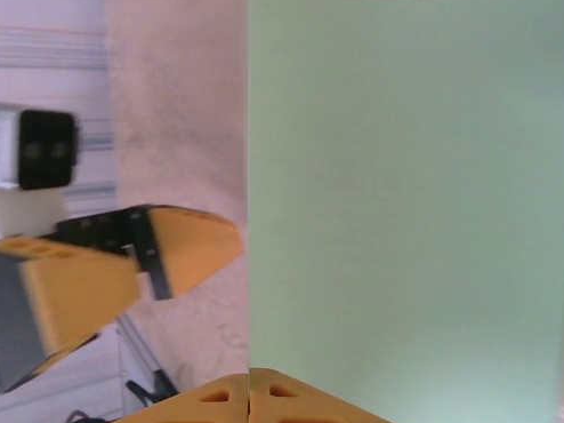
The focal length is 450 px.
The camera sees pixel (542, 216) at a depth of 161 mm.
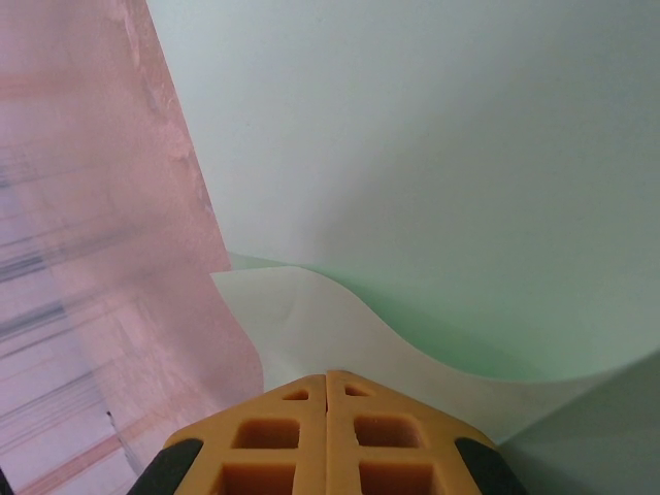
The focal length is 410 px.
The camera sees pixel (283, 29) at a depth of 66 mm.
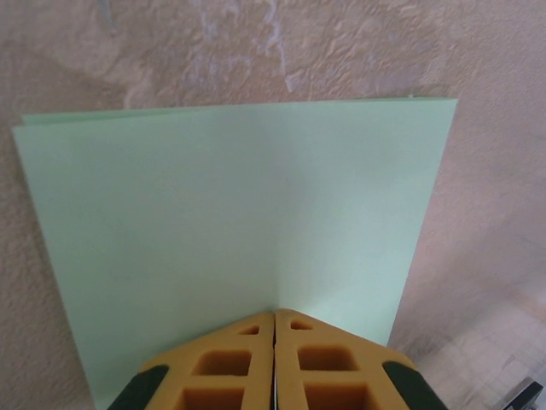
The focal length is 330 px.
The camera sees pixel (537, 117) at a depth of 127 mm.
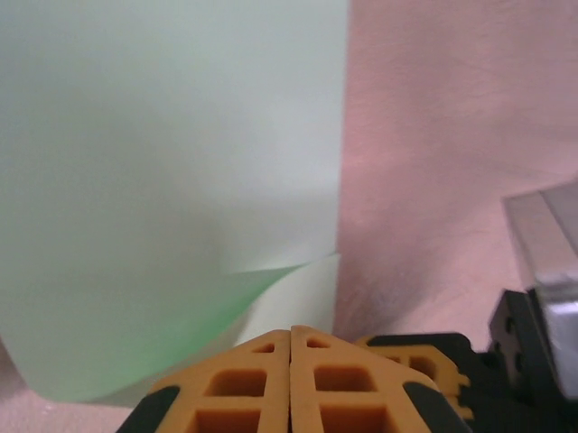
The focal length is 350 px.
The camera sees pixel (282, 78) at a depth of 99 mm.
